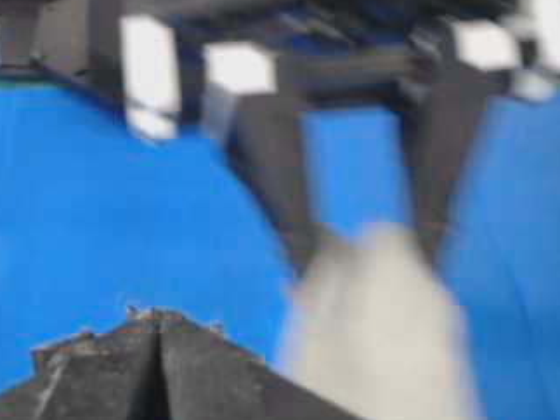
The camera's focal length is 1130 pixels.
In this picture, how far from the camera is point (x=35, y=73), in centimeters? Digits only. 79.7
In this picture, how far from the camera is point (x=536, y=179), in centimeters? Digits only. 72.3
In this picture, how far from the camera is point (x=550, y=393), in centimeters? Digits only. 55.8
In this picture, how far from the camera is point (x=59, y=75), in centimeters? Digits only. 77.4
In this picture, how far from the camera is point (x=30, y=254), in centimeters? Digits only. 62.3
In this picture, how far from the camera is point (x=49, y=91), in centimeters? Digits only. 78.6
